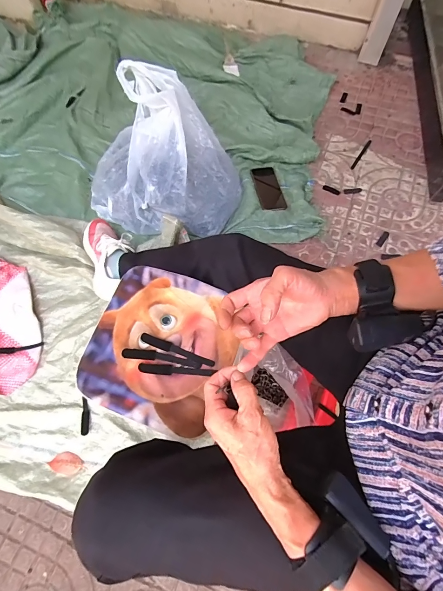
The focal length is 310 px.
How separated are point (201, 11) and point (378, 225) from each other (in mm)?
1140

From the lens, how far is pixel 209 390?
1.081 feet

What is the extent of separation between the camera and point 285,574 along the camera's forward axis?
0.286 m

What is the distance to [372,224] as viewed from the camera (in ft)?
3.042

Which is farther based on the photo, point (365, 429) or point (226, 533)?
point (365, 429)

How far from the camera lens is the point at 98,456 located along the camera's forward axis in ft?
2.320

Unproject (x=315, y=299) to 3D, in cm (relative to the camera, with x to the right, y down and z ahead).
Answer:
(10.0, 0.5, 32.7)

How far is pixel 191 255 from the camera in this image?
2.018 feet

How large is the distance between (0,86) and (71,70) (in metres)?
0.274

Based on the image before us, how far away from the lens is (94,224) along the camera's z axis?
2.707ft

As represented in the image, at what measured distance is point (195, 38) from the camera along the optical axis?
3.618 ft

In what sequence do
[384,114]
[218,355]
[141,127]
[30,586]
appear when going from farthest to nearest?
1. [384,114]
2. [141,127]
3. [30,586]
4. [218,355]

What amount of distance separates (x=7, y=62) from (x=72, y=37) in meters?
0.268

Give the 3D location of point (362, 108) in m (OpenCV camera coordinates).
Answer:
(0.517, -0.688, 1.127)

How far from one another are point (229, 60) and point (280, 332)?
119.7cm

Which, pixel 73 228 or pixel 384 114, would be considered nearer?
pixel 73 228

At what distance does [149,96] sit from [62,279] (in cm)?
55.5

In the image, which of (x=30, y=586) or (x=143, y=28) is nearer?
(x=30, y=586)

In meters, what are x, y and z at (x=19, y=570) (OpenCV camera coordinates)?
(-0.422, 0.573, 0.639)

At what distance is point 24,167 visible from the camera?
3.311 ft

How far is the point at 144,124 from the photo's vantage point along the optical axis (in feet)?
2.776

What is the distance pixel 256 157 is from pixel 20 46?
99.2cm

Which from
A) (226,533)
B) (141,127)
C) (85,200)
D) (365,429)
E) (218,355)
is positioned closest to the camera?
(226,533)
